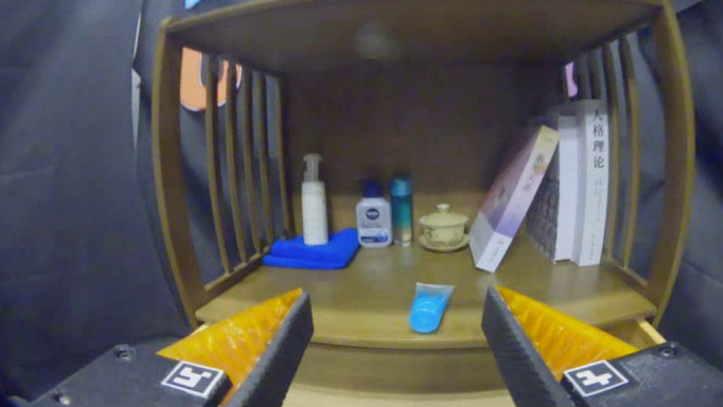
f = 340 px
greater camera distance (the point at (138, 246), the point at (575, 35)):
The point at (138, 246)
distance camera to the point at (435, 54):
18.9 in
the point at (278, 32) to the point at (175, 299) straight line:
49.6 in
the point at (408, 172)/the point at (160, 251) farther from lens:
The point at (160, 251)
